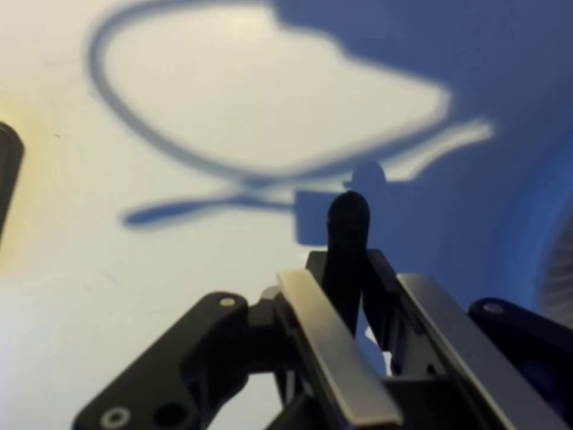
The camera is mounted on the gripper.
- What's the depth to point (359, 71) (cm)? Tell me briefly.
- Its depth is about 18.0 centimetres.
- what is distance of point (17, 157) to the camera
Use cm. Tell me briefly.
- 21.5 centimetres.
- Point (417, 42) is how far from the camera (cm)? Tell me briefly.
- I'd say 17.2 centimetres.
